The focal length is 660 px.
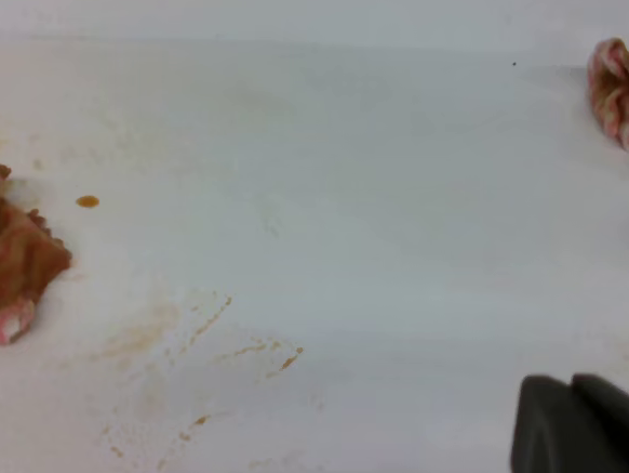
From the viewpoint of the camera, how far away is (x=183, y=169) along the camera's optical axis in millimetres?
414

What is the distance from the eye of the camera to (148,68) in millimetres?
511

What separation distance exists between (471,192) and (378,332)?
0.475 feet

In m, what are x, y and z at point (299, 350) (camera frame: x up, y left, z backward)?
(-0.054, 0.007, -0.312)

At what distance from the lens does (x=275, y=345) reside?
0.312m

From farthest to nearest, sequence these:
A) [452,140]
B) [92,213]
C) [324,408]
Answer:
1. [452,140]
2. [92,213]
3. [324,408]

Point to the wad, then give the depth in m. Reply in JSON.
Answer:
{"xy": [3, 257], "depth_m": 0.319}

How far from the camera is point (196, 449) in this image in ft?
0.873

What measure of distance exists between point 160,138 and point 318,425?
23.8 cm

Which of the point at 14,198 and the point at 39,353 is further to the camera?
the point at 14,198

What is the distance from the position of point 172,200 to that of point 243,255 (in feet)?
0.207

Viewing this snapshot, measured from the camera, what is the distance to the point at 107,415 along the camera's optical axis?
0.273m

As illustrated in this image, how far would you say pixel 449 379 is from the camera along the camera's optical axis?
0.310m

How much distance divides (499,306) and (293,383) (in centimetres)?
12.4

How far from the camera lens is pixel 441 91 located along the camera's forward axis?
0.529 metres

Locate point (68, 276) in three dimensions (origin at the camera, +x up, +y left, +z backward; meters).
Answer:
(-0.020, 0.125, -0.332)

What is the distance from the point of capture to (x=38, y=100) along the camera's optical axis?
461 mm

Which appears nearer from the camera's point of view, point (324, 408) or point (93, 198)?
point (324, 408)
